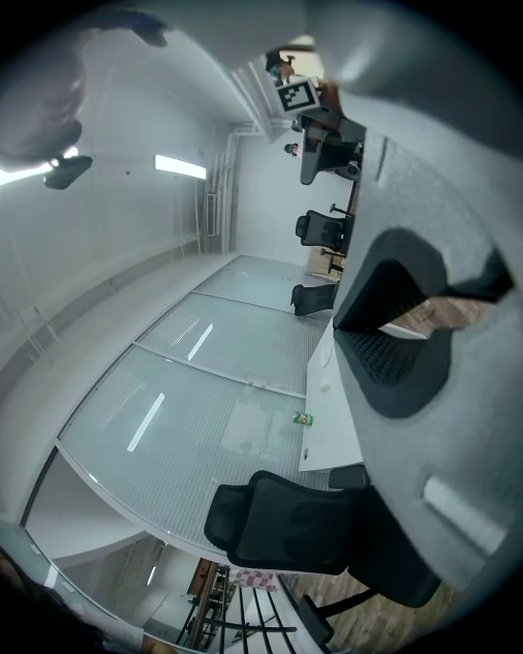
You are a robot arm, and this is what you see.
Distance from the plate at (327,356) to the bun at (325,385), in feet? 0.6
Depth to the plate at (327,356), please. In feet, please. 2.8
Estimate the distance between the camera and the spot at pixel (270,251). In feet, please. 12.2
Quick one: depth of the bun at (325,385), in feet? 2.4
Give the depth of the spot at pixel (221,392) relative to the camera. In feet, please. 3.5
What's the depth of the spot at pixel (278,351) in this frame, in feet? 4.7
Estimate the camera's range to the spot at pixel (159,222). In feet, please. 7.3
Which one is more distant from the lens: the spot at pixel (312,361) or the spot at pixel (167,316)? spot at pixel (167,316)
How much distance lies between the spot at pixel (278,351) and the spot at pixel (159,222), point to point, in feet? 10.0
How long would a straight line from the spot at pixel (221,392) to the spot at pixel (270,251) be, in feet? 11.8
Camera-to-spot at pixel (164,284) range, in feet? 7.1
